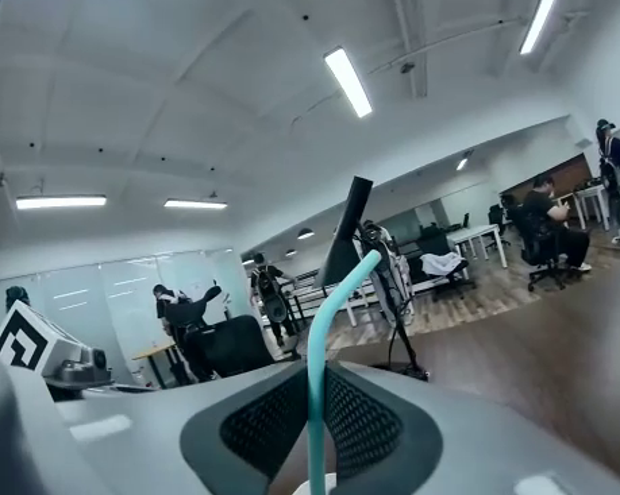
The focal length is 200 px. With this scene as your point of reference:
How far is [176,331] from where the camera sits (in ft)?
7.964

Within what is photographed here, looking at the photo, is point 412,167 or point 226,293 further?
point 226,293

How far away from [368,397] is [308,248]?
505.1 cm

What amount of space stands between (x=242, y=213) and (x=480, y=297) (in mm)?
5266

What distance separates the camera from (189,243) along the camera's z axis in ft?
14.249

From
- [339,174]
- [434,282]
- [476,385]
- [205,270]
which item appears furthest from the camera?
[205,270]

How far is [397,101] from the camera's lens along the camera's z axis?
10.367 feet

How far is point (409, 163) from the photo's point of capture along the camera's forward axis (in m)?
3.354

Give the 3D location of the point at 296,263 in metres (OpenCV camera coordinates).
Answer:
(-0.347, 0.410, 5.187)

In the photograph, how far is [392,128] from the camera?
3340mm

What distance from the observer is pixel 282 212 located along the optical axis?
4.722 m

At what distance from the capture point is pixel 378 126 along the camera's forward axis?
3.431 metres

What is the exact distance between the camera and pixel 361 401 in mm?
66

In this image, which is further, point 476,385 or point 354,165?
point 354,165

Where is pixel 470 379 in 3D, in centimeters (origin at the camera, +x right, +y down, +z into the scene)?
(34.0, 27.7, 30.9)

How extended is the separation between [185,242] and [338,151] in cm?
381.0

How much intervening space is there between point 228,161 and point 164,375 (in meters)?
4.176
